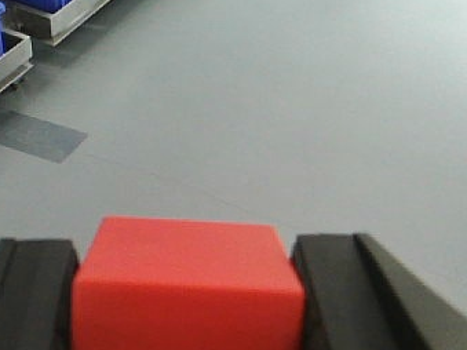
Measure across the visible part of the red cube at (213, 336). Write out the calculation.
Physical size ≈ 3.3 cm
Opposite edges: (70, 332), (300, 339)
Size in pixels = sqrt((300 - 70)^2 + (339 - 332)^2) = 230 px
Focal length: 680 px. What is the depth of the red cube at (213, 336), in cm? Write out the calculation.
Depth = focal length * physical size / size in pixels = 680 * 3.3 / 230 = 9.8 cm
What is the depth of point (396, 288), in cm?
9.3
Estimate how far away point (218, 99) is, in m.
1.925
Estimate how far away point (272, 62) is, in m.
2.045
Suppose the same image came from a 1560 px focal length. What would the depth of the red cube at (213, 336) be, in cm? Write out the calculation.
Depth = focal length * physical size / size in pixels = 1560 * 3.3 / 230 = 22.4 cm
